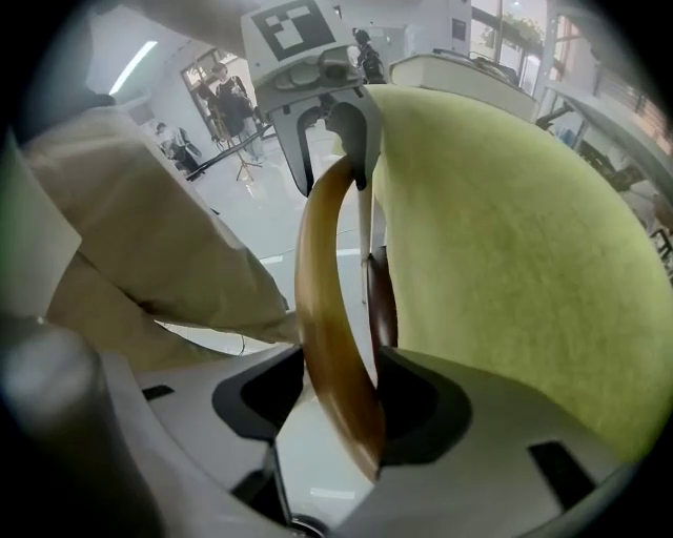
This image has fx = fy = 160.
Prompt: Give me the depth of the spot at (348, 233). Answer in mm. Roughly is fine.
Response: 1104 millimeters.

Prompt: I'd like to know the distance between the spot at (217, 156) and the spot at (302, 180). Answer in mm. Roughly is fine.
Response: 4611 millimeters.

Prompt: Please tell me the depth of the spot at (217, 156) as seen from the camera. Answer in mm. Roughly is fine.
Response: 2689 millimeters.

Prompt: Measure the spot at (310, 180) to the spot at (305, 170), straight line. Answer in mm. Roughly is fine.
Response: 12 millimeters.

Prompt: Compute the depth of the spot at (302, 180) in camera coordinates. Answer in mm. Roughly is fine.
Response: 157 millimeters.

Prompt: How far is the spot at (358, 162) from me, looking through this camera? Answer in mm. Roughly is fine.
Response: 158 millimeters.

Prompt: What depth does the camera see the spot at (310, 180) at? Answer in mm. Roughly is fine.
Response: 161 millimeters.

